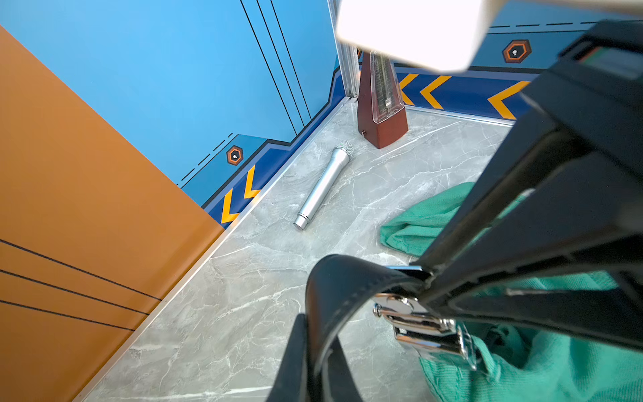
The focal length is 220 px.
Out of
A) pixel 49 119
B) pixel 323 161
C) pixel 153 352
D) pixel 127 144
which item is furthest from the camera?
pixel 323 161

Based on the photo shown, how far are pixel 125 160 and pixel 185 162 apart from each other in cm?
9.7

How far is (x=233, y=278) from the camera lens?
48.0cm

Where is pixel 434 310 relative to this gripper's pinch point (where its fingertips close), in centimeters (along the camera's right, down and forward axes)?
(5.6, 0.0, 1.1)

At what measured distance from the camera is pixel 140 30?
1.158ft

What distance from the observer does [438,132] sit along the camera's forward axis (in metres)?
0.544

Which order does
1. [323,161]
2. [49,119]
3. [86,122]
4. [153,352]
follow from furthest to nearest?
[323,161] > [153,352] > [86,122] > [49,119]

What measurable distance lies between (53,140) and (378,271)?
0.472 metres

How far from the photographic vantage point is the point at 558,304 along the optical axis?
84 millimetres

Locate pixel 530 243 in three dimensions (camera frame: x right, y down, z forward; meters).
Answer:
(0.062, 0.012, 0.064)

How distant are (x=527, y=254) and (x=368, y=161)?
0.508m

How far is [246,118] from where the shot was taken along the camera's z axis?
21.21 inches

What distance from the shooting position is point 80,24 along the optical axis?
306mm

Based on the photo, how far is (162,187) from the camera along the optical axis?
0.449 meters

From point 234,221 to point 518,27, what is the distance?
0.726 m

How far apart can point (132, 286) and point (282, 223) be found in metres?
0.330

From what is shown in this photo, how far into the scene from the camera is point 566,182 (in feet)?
0.200

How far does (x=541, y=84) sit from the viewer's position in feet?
0.280

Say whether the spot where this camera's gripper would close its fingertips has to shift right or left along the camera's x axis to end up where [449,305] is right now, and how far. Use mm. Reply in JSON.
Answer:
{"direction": "right", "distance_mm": 59}

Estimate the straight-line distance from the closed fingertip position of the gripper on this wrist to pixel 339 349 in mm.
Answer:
23

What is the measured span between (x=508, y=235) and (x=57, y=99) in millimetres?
502

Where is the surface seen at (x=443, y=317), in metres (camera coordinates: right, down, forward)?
(0.060, 0.053, 0.106)

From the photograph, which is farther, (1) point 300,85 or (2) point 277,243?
(1) point 300,85

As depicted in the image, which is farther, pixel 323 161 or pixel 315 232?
pixel 323 161

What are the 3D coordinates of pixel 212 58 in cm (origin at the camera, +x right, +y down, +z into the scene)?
(-20.2, -25.6, 44.3)

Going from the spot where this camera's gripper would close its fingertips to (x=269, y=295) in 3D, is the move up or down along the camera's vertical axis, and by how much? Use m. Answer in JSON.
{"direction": "down", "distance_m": 0.128}

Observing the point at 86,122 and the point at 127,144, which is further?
the point at 127,144
